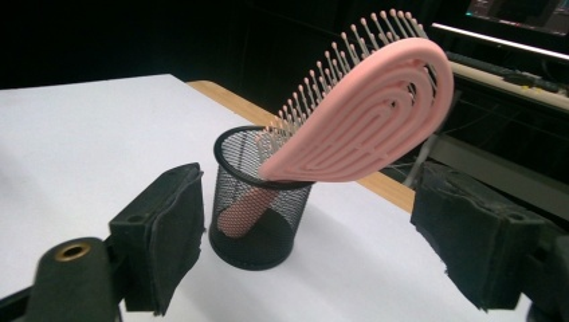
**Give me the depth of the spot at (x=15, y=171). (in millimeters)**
The depth is 293 mm.

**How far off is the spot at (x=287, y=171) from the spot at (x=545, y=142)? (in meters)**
I get 1.721 m.

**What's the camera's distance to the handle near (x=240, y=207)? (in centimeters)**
Depth: 22.2 cm.

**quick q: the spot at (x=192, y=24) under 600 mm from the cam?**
No.

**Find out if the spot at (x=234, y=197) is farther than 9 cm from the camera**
Yes.

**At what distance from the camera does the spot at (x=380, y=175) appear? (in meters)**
Its depth is about 0.484 m.

